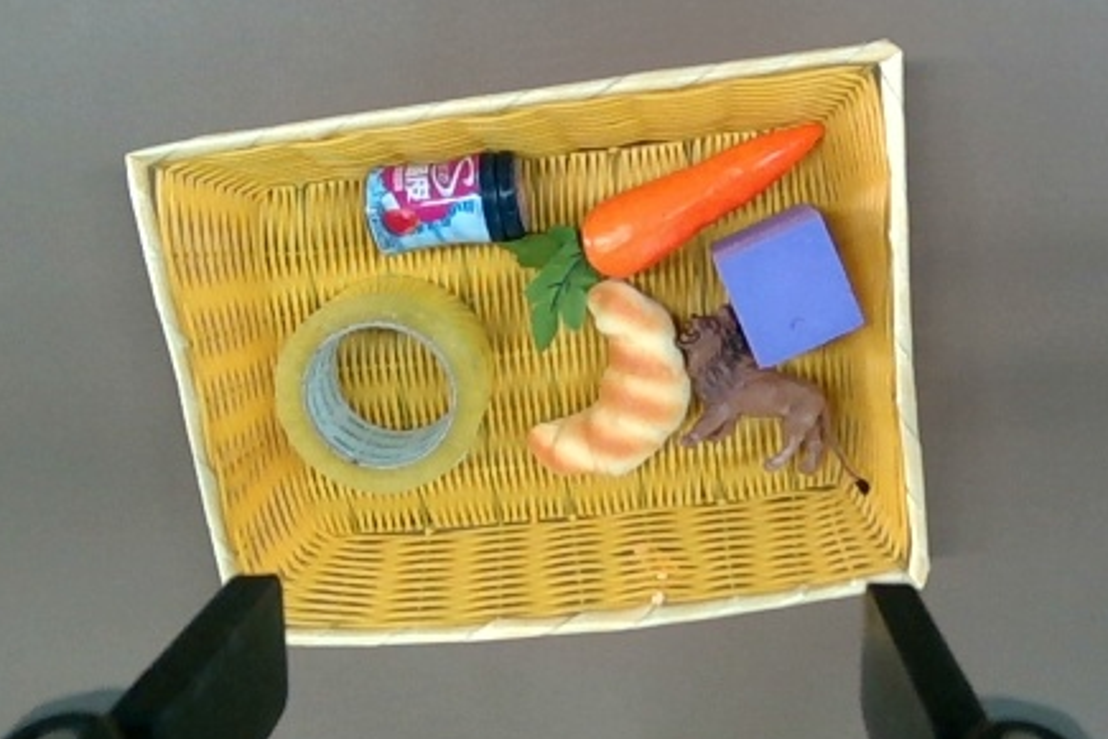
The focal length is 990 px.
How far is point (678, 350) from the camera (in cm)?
54.6
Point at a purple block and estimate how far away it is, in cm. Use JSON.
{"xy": [780, 266], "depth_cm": 49.8}
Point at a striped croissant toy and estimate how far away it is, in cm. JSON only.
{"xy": [645, 393], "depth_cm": 54.0}
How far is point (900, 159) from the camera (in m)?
0.485
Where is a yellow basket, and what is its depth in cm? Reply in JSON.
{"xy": [497, 549], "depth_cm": 58.4}
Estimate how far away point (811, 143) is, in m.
0.529
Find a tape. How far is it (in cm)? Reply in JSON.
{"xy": [368, 457], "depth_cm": 54.1}
